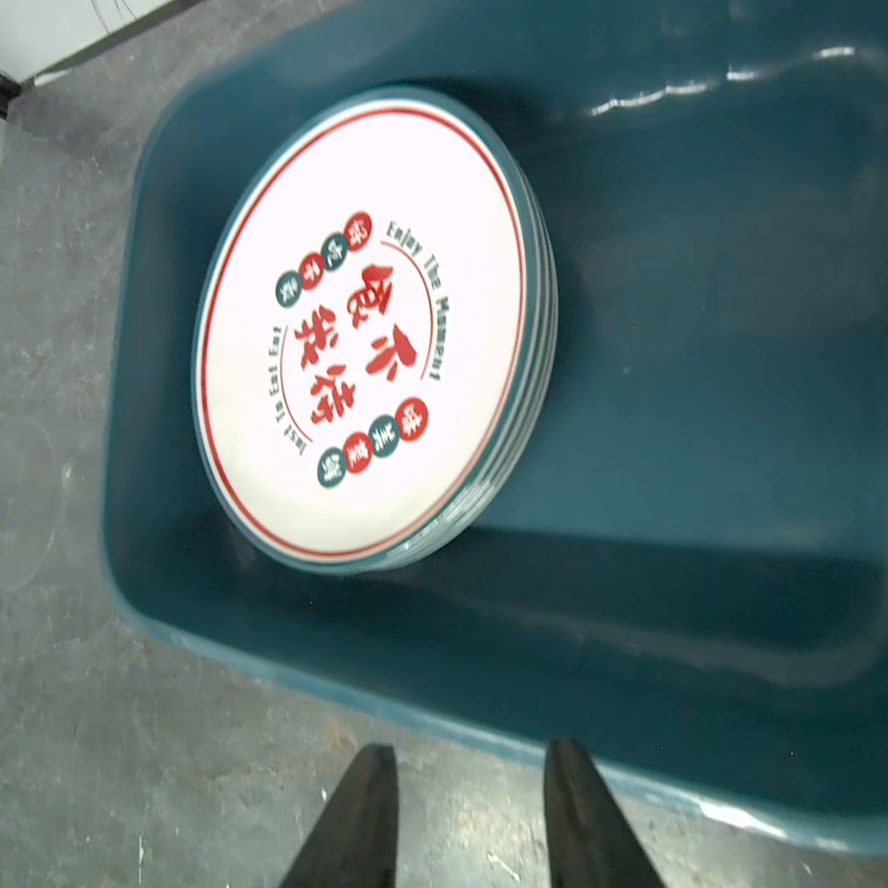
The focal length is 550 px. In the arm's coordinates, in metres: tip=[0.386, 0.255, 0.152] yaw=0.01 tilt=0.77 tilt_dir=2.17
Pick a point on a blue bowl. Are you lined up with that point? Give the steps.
Blue bowl: at (774, 579)
Going straight down, the gripper lands at: (624, 644)
Offset right in the image ≈ 0.053 m
Offset up in the image ≈ 0.023 m
Image right, in the arm's axes = (cos(yaw), sin(yaw)) = (cos(0.01), sin(0.01)) = (1.000, 0.010)
Image up, in the arm's axes = (-sin(yaw), cos(yaw)) = (-0.010, 1.000)
Move = offset right × image right + offset up × image up = 0.053 × (1.000, 0.010) + 0.023 × (-0.010, 1.000) = (0.053, 0.024) m
Target = tip + move = (0.386, 0.255) + (0.053, 0.024) = (0.439, 0.279) m
Distance to move = √(0.053² + 0.024²) = 0.058 m
Lined up (within 0.02 m)? 0.058 ≥ 0.02, so no
